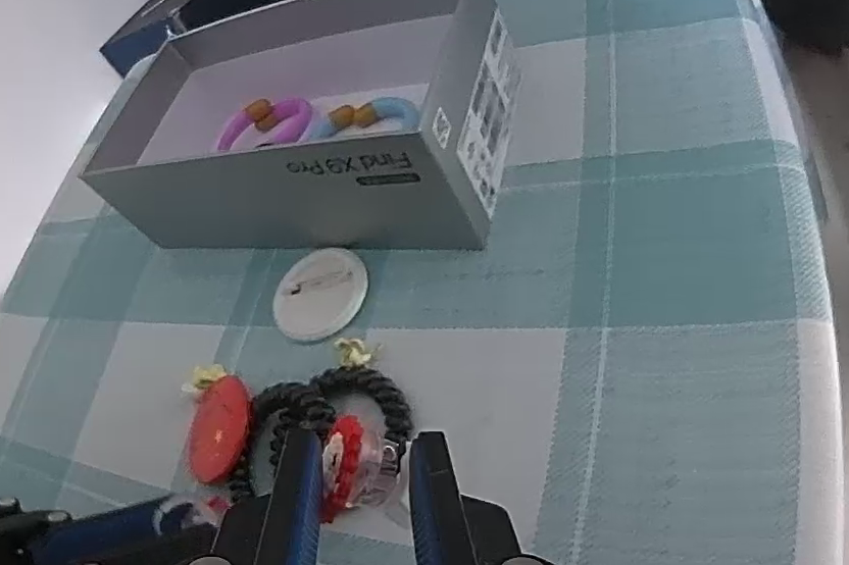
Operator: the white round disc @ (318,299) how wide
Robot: 0.042 metres.
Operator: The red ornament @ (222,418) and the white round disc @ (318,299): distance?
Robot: 0.060 metres.
